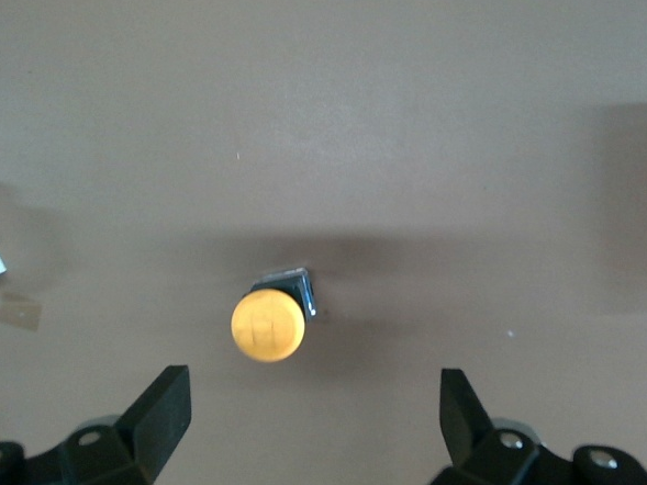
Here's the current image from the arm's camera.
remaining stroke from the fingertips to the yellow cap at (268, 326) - 0.057 metres
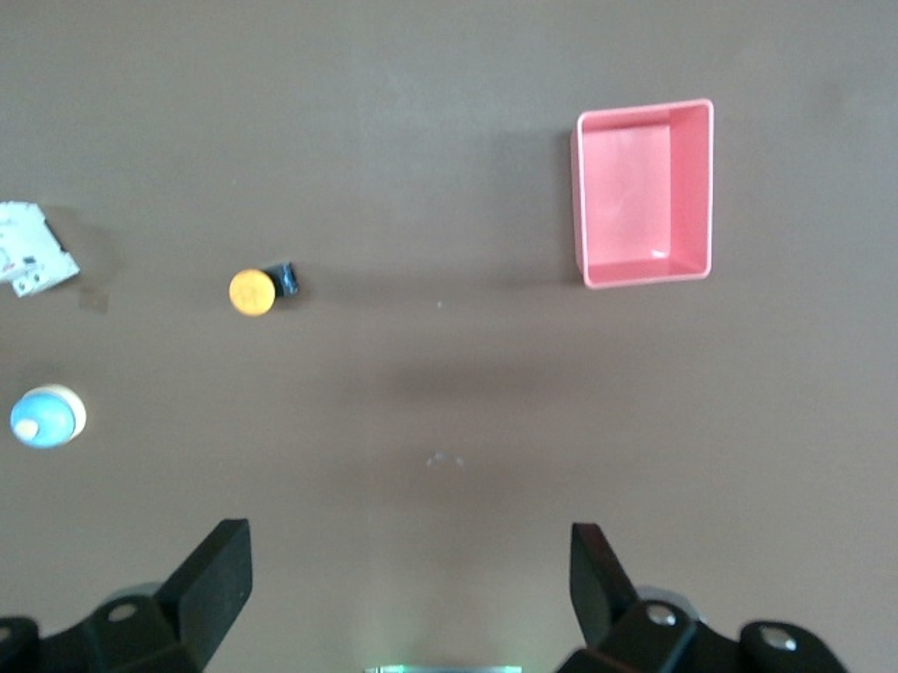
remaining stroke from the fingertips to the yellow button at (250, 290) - 0.315 metres
